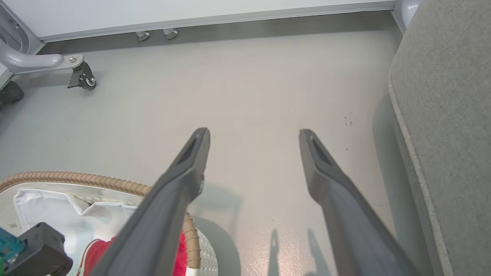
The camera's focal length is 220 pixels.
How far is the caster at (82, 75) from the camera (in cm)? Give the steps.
Physical span ≈ 6.2 cm
Opposite edges: (81, 87), (84, 61)
Span in pixels = √((84 − 81)² + (87 − 61)²) = 26 px
Depth = focal length × physical span / span in pixels = 220 × 6.2 / 26 = 52.5 cm
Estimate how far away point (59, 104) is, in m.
0.563
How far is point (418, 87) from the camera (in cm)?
21.6
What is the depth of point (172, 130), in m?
0.450
